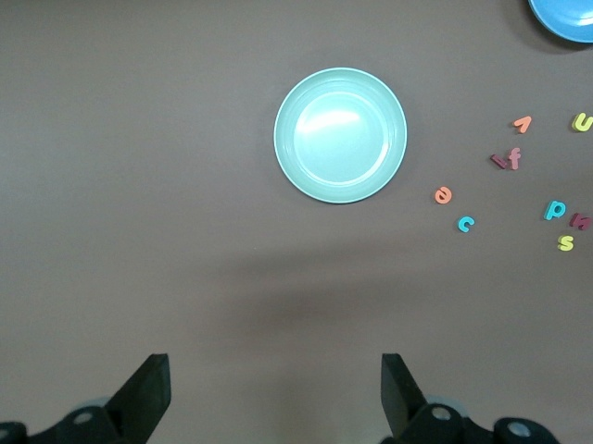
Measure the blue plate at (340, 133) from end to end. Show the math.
True size ≈ 19.9 cm
Edge pixels: (340, 67), (340, 203)
Apparent size = 203 − 67 = 136 px
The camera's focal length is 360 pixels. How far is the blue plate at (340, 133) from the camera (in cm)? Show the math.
Distance from the camera = focal length × true size ÷ apparent size = 360 × 19.9 ÷ 136 = 52.7 cm
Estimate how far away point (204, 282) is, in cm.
59.9
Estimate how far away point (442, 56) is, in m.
0.54
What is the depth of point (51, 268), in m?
0.60
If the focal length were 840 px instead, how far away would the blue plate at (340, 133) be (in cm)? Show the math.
Distance from the camera = focal length × true size ÷ apparent size = 840 × 19.9 ÷ 136 = 122.9 cm
